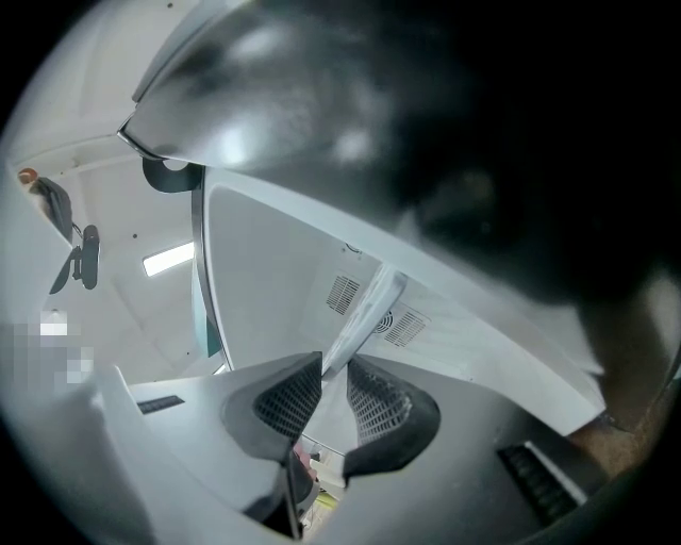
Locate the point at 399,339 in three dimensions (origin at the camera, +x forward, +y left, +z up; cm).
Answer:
(30.3, -12.3, -13.4)

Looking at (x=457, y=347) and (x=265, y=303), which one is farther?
(x=457, y=347)

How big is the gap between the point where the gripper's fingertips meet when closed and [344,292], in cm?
20.3

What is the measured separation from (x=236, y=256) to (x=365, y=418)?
0.509 ft

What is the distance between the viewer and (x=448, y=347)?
276 mm

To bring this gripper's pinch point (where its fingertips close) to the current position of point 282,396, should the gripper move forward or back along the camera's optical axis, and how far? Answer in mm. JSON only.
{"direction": "back", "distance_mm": 41}

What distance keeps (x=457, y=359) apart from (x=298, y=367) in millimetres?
365

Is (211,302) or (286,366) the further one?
(211,302)

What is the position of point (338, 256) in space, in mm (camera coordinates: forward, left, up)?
(279, 0, 30)

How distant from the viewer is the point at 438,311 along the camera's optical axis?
0.845 feet

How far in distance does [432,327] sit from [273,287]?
28.2cm

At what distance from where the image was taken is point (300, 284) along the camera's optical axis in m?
0.264

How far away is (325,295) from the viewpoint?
32.3 centimetres

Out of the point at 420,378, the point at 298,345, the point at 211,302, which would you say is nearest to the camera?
the point at 420,378

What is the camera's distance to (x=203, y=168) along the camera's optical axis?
0.220ft

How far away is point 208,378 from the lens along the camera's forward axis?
0.055 meters

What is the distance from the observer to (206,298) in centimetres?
12.3

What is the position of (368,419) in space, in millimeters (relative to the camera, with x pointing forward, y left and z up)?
(76, -18, -87)

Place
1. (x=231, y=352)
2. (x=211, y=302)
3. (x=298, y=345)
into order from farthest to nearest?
1. (x=298, y=345)
2. (x=231, y=352)
3. (x=211, y=302)

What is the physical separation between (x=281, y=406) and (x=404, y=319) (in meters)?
0.269

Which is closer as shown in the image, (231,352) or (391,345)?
(231,352)

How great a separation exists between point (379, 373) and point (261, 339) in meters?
0.196

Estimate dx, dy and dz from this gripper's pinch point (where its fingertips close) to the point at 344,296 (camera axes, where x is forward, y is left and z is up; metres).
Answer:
(0.205, -0.017, 0.007)

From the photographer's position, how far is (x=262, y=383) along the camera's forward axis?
0.198 feet

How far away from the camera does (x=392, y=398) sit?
6.2 cm

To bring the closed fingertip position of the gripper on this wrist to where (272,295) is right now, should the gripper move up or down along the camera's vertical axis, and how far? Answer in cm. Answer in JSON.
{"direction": "up", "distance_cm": 2.6}

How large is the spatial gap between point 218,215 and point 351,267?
0.222 meters
